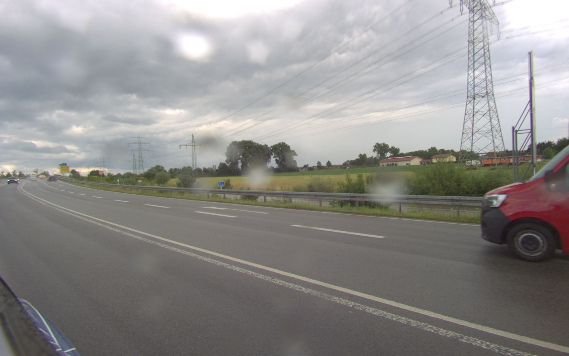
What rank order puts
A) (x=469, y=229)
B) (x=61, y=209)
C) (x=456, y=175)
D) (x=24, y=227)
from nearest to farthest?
(x=469, y=229), (x=24, y=227), (x=61, y=209), (x=456, y=175)

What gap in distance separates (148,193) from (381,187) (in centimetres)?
2165

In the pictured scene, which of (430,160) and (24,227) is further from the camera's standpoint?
(430,160)

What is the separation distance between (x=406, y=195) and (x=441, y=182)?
19327 mm

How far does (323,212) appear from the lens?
41.7 ft

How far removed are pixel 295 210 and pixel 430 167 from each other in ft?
69.2

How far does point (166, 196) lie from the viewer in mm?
24739

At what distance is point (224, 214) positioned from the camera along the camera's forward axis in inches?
500

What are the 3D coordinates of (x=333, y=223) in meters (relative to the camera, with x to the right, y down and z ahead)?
(1.73, 1.46, 9.54)

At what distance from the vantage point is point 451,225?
9.06 meters

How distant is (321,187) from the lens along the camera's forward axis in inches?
1507

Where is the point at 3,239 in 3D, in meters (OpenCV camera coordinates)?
(-7.12, 1.55, 7.62)

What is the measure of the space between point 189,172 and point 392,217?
27.1 metres

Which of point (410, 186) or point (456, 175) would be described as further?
point (410, 186)

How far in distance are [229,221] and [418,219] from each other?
22.0ft

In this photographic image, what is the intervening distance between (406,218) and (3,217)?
1600 cm

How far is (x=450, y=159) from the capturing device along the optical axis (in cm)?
2898

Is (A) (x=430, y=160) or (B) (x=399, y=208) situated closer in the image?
(B) (x=399, y=208)

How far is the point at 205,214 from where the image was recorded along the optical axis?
12.5 meters

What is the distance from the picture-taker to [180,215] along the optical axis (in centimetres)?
1220

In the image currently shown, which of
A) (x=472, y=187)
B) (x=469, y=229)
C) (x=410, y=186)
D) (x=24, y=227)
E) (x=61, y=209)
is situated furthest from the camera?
(x=410, y=186)

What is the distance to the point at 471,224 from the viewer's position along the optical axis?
378 inches

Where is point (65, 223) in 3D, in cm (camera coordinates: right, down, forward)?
(-732, 155, 1006)
